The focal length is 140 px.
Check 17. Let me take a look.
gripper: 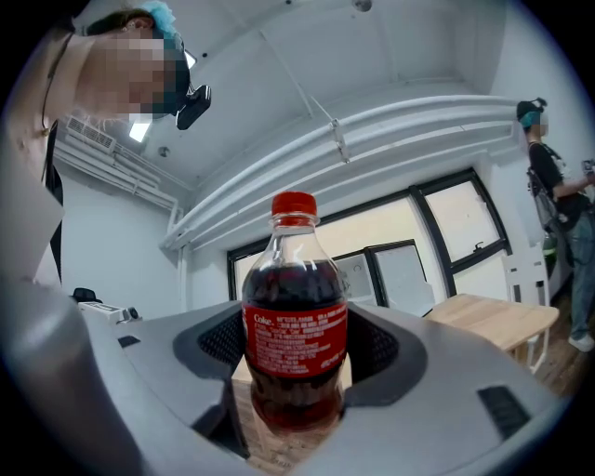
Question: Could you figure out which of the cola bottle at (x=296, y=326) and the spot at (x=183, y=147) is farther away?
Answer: The spot at (x=183, y=147).

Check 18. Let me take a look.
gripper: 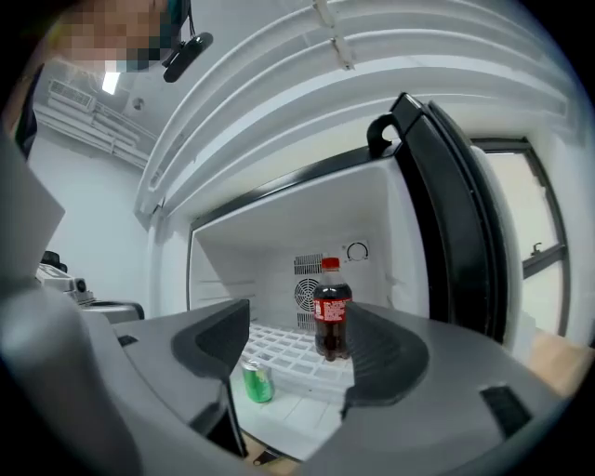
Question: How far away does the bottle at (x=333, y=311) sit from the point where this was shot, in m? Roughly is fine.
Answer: 0.2 m.

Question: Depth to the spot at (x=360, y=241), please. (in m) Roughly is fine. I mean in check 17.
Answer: 1.4 m.

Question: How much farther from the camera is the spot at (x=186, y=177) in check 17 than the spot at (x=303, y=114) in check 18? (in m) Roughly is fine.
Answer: 1.5 m.

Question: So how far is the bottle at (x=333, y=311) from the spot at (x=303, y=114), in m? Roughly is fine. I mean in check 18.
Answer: 1.0 m.

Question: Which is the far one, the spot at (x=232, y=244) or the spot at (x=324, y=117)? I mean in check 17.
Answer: The spot at (x=232, y=244).

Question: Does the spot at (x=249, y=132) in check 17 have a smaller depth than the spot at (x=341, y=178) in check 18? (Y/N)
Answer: N.

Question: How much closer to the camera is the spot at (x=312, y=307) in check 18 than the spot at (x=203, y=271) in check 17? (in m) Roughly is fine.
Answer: 1.6 m.

